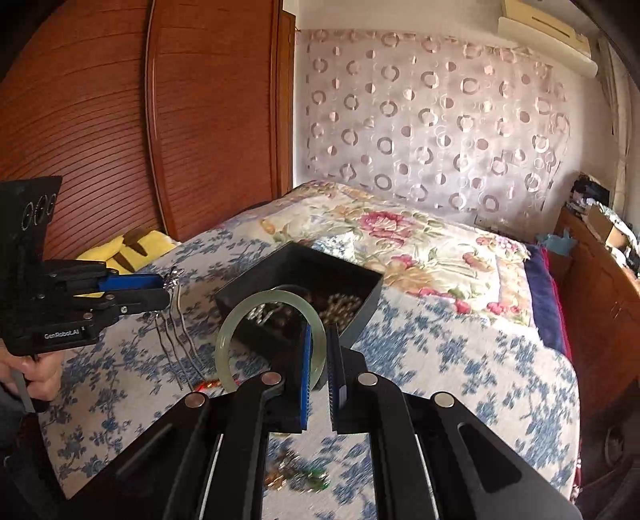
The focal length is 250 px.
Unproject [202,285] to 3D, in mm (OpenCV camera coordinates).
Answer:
(-167, 22, 328)

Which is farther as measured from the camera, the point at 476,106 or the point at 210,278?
the point at 476,106

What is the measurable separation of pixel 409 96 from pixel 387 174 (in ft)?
2.363

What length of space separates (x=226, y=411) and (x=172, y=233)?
100.7 cm

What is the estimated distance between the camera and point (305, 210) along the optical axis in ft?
3.816

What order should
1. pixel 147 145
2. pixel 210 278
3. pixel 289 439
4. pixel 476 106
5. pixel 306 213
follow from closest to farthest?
pixel 289 439 < pixel 210 278 < pixel 147 145 < pixel 306 213 < pixel 476 106

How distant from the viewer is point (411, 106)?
1.519 metres

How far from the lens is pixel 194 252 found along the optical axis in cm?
40.0

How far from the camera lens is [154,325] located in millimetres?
259

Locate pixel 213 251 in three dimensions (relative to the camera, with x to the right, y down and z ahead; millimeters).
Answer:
(-182, -32, 401)

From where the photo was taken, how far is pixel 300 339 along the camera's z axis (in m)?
0.105

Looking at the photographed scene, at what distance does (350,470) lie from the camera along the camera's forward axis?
0.478 ft

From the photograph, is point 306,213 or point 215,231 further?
point 306,213

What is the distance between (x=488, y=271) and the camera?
0.839 m

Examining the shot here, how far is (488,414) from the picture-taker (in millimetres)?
168

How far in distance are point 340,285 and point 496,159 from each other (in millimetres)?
1929

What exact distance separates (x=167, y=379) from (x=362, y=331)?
0.218 m

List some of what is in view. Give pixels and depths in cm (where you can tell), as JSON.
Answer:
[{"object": "red bead bracelet", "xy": [208, 385]}, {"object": "pale green jade bangle", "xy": [240, 316]}, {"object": "box", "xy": [360, 312], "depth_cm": 21.9}]
